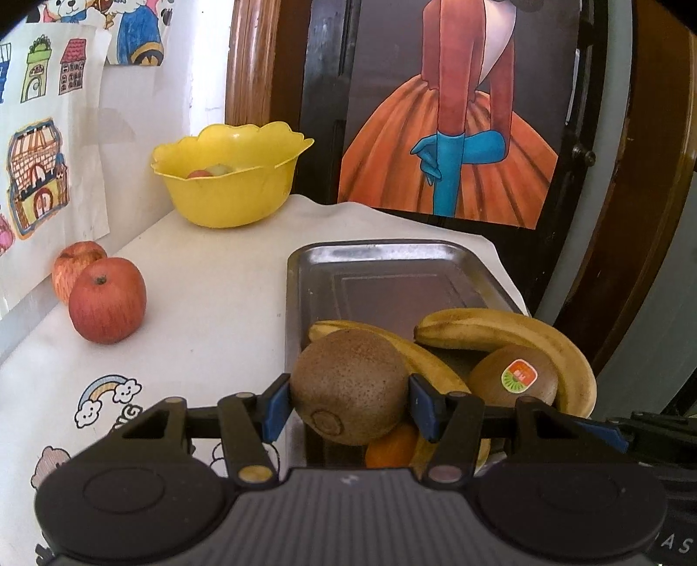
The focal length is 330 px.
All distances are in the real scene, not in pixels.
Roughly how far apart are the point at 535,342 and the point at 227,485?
21.0cm

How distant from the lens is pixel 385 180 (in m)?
0.734

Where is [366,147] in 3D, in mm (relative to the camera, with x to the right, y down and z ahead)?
(37, -355, 681)

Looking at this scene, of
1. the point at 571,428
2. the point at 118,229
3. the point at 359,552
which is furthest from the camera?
the point at 118,229

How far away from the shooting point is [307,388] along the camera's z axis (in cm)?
12.6

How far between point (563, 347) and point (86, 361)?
1.168 feet

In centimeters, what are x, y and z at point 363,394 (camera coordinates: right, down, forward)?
(0.5, 3.5, 12.1)

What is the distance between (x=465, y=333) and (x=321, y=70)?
640 millimetres

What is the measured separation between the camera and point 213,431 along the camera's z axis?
0.296 feet

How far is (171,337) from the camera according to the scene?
0.227 meters

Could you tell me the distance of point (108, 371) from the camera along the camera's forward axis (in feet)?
0.611

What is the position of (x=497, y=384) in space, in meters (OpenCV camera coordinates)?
(0.083, 0.047, 0.166)

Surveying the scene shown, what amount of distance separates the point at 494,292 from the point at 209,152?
1.450 feet

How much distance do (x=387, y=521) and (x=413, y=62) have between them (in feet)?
2.567

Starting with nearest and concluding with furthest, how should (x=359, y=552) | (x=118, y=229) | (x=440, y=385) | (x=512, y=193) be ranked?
1. (x=359, y=552)
2. (x=440, y=385)
3. (x=118, y=229)
4. (x=512, y=193)

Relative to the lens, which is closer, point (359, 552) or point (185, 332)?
point (359, 552)

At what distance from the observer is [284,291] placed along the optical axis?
29.4 cm

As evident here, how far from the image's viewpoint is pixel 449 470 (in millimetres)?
60

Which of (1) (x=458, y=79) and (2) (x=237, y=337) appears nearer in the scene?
(2) (x=237, y=337)

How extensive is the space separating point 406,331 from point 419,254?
0.127 metres

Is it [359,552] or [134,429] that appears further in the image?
[134,429]

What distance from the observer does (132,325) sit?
20.7 centimetres

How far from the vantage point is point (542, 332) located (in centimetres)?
20.2
